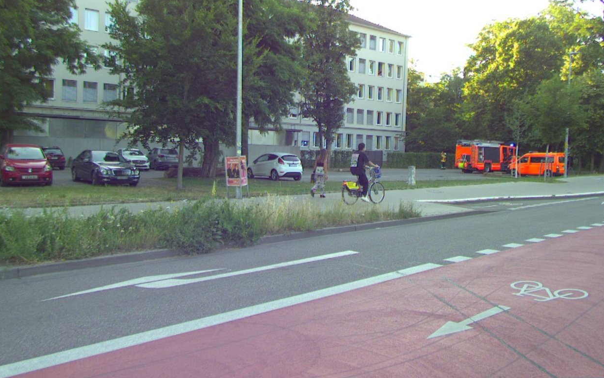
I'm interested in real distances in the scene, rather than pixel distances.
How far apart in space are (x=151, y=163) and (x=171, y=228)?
27654 mm

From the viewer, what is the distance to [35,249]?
6.89m

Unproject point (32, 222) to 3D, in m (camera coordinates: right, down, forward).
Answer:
(-3.65, 0.44, 6.38)

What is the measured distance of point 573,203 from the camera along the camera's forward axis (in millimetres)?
17605

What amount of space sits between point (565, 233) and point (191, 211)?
25.2ft

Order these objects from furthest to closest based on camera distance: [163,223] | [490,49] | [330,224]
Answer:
[490,49] → [330,224] → [163,223]

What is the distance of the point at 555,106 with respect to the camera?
30603 millimetres

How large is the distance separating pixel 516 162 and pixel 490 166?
7.95 metres

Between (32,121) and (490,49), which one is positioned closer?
(32,121)

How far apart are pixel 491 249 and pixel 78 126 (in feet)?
107

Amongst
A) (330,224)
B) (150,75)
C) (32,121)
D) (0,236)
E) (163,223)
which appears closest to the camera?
(0,236)

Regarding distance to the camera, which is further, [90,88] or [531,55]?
[531,55]

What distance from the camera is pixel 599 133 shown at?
5022 cm

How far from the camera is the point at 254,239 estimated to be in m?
8.79

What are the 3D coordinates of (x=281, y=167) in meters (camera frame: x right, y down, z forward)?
(-1.07, -1.07, 25.23)

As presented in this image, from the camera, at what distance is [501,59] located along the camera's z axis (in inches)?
2436

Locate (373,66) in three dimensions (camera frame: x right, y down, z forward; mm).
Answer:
(9476, -15824, 65066)

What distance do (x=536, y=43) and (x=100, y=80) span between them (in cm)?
4773

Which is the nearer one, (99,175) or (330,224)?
(330,224)

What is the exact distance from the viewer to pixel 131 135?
17.6m

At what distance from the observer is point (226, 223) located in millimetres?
8628

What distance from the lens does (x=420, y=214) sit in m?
12.7

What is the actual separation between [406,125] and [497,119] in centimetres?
1187
